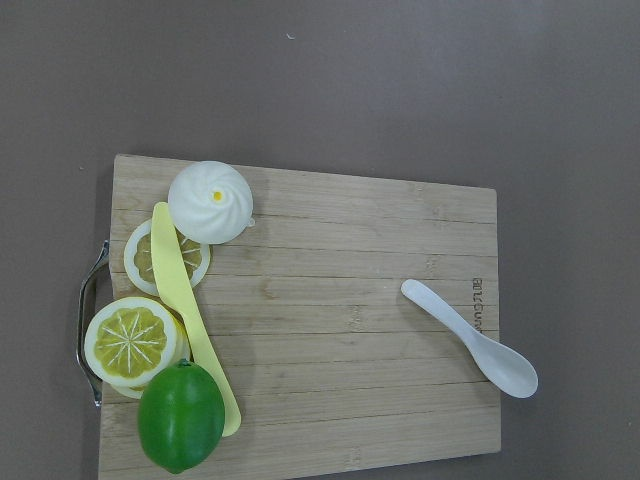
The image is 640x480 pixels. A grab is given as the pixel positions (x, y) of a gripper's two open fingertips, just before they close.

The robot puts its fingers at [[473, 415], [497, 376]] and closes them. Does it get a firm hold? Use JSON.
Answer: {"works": false, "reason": "finger_hits_object"}

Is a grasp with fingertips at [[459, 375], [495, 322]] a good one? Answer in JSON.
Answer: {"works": true}

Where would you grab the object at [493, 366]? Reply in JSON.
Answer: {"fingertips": [[453, 359], [474, 318]]}

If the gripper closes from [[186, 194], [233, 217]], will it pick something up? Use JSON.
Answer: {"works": false, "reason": "too_narrow"}

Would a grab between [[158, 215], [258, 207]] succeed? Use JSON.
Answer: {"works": true}

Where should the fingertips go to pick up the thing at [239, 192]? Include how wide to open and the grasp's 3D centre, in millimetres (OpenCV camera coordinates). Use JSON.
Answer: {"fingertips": [[158, 178], [259, 231]], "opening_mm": 82, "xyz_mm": [-82, -28, 347]}

